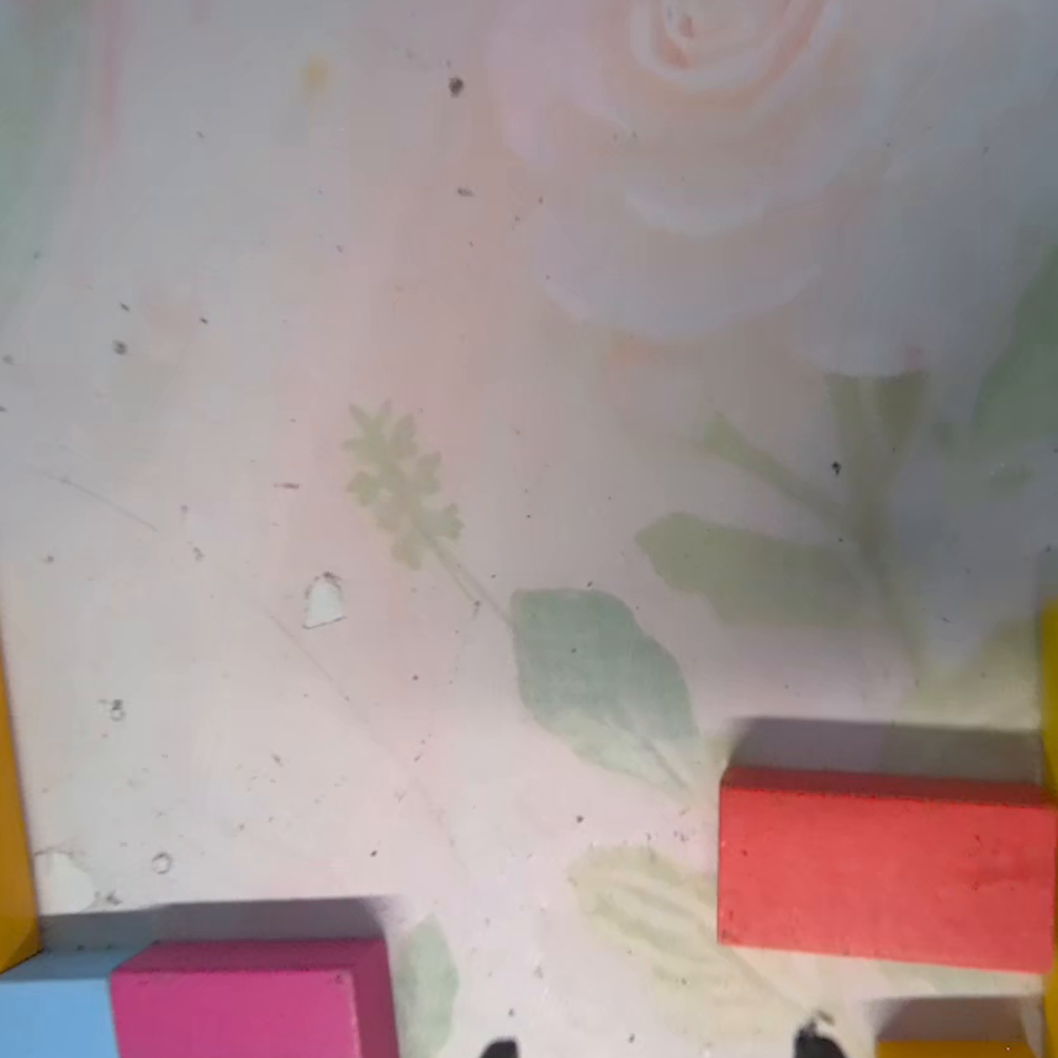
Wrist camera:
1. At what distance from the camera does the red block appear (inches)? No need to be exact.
Along the camera's viewing axis, the red block is 6 inches out.
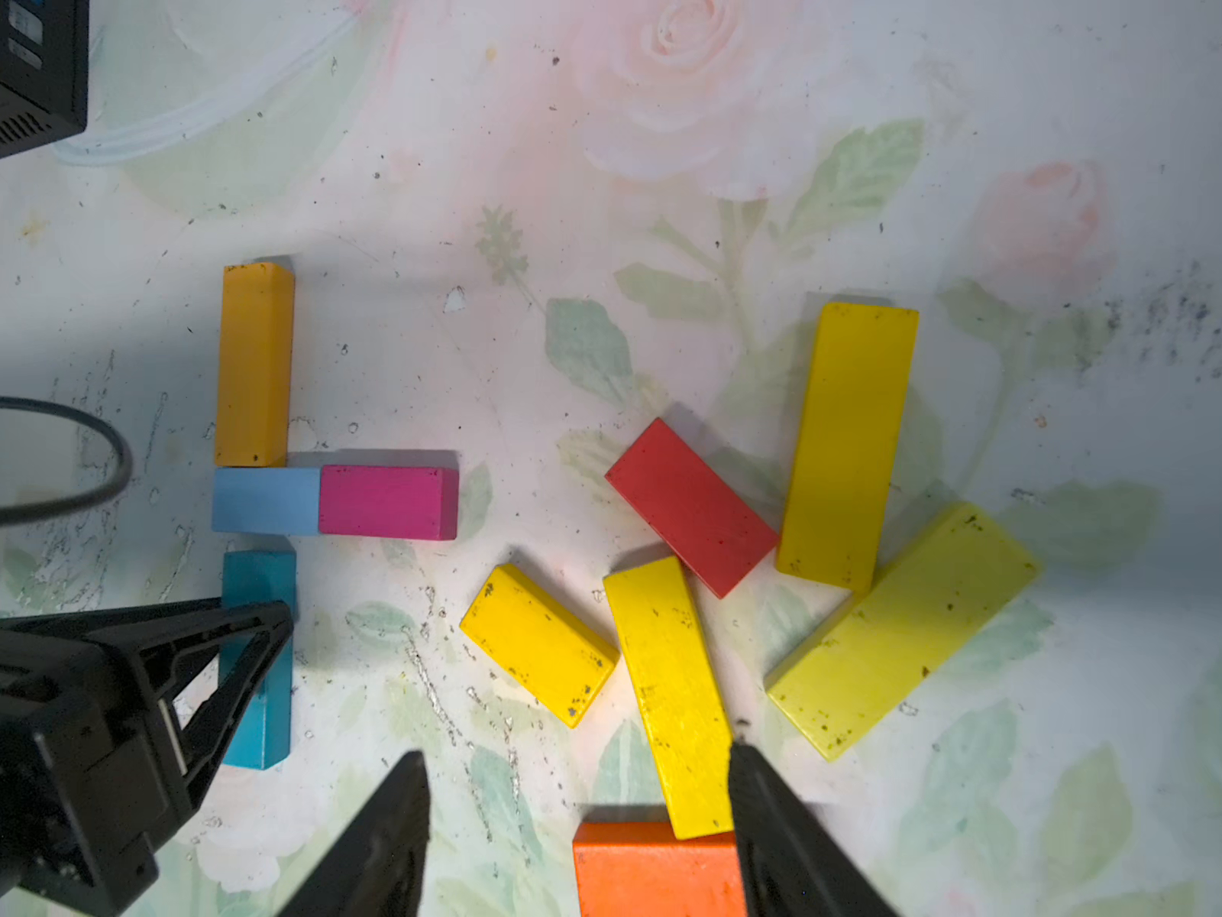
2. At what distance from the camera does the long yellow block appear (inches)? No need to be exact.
Along the camera's viewing axis, the long yellow block is 7 inches out.
